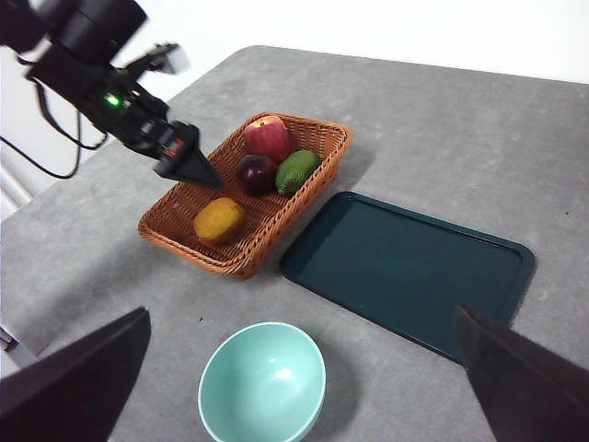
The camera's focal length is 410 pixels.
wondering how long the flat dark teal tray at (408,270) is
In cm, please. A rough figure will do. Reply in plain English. Roughly 27 centimetres.
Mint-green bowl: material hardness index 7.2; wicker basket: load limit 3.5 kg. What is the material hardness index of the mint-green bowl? 7.2
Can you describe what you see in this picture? A grey table holds a brown wicker basket of fruit-like items, a flat dark teal tray and a light mint-green bowl, with a black robot gripper reaching in over the basket at the upper left.
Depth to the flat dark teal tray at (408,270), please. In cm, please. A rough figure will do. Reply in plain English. 49 centimetres, roughly.
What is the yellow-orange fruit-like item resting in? The brown wicker basket.
